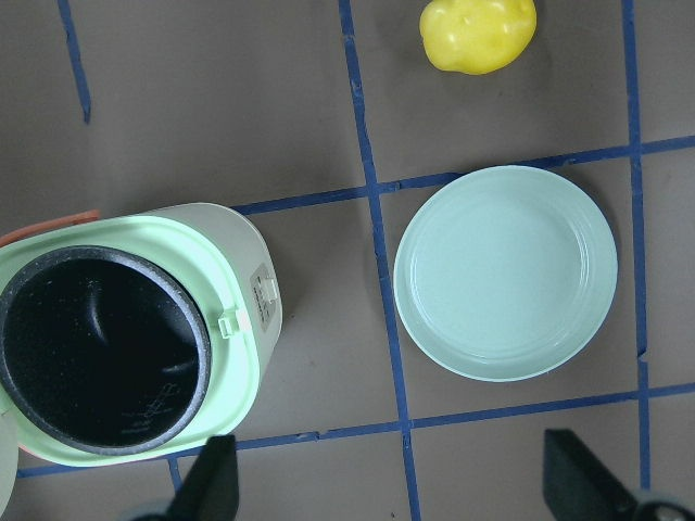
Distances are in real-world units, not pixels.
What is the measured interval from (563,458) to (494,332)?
1.188 feet

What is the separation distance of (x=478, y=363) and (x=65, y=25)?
0.492m

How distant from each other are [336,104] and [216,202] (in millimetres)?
144

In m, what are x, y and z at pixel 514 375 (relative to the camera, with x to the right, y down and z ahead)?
(0.155, 0.114, 0.486)

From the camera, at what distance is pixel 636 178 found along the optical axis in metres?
0.461

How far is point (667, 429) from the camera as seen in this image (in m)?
0.511

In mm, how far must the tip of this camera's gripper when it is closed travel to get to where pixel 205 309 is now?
180

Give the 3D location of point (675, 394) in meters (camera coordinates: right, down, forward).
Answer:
(0.324, 0.139, 0.503)

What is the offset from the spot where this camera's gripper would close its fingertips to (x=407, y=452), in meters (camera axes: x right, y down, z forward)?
(0.045, 0.143, 0.363)

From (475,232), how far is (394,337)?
0.422 feet

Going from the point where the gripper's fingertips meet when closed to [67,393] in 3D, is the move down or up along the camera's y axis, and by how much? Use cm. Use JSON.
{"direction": "down", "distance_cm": 3.9}

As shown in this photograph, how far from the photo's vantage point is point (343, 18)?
440mm

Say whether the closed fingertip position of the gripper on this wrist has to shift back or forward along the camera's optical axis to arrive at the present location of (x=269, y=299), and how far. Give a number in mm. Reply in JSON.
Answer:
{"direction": "forward", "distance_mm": 238}

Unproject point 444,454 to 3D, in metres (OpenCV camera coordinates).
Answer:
(0.094, 0.205, 0.523)

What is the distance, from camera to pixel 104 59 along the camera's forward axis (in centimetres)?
45.1

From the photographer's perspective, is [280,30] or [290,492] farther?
[290,492]

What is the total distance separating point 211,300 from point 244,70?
0.242m

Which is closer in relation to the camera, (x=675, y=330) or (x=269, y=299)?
(x=269, y=299)

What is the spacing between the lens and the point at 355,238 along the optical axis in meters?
0.479

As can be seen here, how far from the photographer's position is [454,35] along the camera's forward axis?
0.397 m

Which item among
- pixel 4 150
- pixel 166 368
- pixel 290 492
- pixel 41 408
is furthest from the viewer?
pixel 290 492

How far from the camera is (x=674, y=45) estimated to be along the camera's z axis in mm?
437

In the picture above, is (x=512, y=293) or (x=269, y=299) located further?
(x=512, y=293)

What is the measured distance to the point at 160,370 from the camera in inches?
17.17

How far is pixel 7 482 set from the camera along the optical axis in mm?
316

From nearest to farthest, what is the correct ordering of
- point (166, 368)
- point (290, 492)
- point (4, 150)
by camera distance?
point (166, 368) < point (4, 150) < point (290, 492)

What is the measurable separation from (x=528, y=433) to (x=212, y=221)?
38.2 cm
